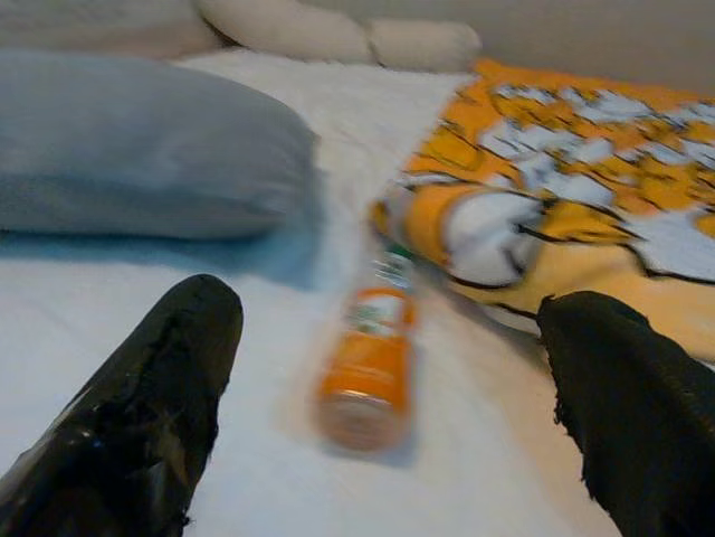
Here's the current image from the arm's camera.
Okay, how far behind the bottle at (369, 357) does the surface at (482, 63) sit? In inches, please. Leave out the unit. 30.2
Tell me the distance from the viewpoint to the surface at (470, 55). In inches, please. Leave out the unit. 40.2
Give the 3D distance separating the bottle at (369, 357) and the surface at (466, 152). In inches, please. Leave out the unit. 16.7
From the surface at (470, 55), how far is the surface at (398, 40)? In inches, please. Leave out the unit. 6.7
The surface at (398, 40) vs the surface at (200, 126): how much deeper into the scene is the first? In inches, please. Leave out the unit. 26.4
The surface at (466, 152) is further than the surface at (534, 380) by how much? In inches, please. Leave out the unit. 11.3
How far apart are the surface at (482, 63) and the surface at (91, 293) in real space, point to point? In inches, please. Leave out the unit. 37.9
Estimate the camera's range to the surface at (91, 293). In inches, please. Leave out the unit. 14.8
